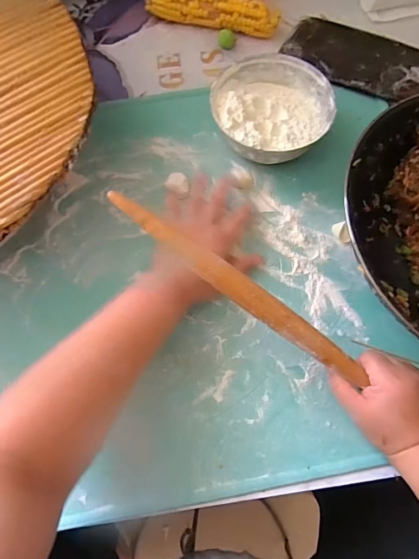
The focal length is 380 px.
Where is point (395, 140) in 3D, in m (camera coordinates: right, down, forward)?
(0.211, -0.158, 0.427)

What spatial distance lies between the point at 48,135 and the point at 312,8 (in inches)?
18.46

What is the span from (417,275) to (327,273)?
0.320 feet

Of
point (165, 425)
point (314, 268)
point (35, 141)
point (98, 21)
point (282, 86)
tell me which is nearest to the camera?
point (35, 141)

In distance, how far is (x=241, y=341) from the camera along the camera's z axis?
0.41 metres

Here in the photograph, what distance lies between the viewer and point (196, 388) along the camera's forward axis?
397 millimetres

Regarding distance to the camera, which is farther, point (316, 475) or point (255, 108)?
point (255, 108)

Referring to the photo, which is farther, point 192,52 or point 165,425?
point 192,52

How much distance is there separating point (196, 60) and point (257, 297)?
0.39 metres

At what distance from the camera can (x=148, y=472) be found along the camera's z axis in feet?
1.23

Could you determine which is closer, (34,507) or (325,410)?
(34,507)

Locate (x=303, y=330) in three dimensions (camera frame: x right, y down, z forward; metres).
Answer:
(0.085, 0.045, 0.338)

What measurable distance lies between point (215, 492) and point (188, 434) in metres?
0.06

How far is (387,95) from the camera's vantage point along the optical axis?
1.660ft

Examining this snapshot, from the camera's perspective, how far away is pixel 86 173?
0.48 m

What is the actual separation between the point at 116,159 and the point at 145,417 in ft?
1.04

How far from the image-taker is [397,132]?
0.42m

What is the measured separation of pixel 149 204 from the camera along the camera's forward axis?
46.4 cm

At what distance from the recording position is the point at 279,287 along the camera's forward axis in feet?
1.41

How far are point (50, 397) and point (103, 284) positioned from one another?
18.8cm

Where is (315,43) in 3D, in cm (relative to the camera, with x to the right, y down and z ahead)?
(15.4, -34.2, 54.5)

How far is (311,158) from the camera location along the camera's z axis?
48.4 cm

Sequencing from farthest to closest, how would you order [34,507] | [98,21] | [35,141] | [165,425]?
[98,21] > [165,425] > [35,141] > [34,507]
